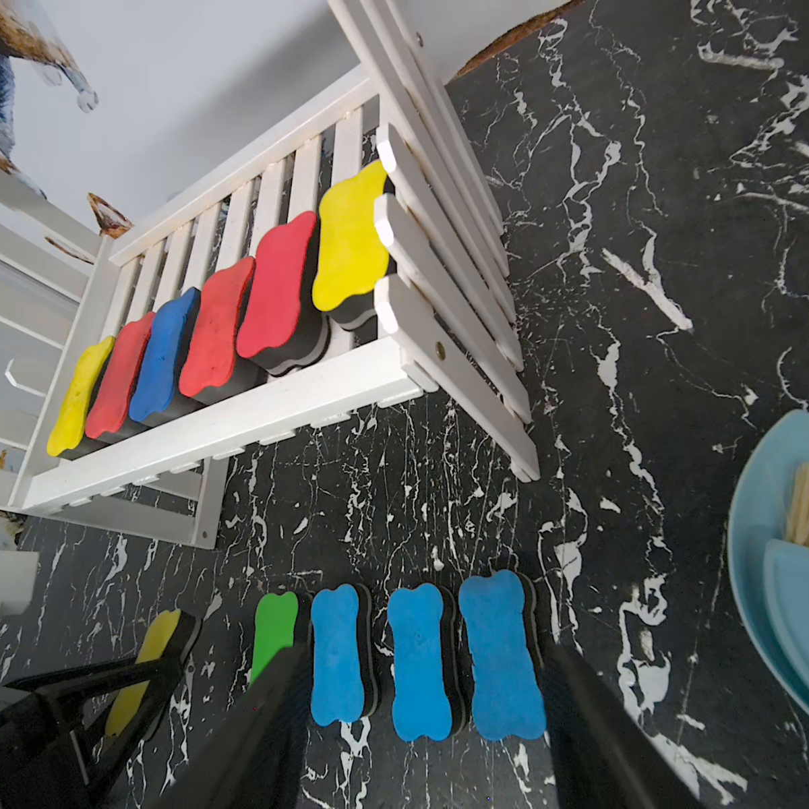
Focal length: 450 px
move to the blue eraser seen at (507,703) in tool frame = 0.038 m to the right, 0.130 m down, 0.076 m forward
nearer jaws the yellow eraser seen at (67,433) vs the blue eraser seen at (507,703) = The blue eraser
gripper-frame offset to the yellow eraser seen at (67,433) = 0.211 m to the left, 0.041 m down, 0.165 m forward
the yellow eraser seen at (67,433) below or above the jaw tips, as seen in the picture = Above
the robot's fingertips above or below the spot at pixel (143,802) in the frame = Above
